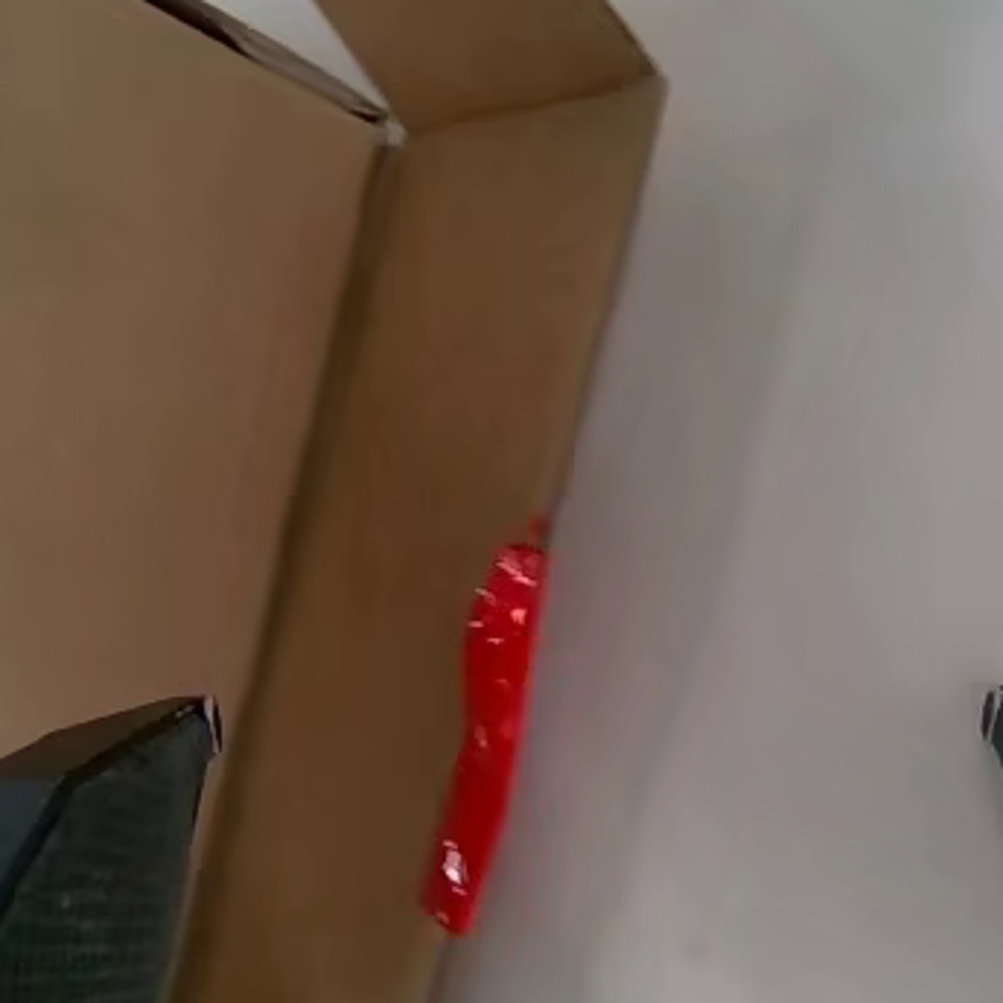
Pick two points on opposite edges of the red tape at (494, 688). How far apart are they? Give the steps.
True size ≈ 4.6 cm
Edges: (455, 935), (518, 543)
Size in pixels = √((518 - 455)² + (935 - 543)²) = 397 px
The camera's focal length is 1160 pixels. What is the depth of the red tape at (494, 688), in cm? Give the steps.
Depth = focal length · true size / size in pixels = 1160 · 4.6 / 397 = 13.4 cm
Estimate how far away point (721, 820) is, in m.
0.127
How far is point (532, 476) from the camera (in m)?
0.131
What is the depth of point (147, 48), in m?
0.131
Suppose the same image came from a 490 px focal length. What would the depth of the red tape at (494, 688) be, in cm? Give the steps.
Depth = focal length · true size / size in pixels = 490 · 4.6 / 397 = 5.7 cm
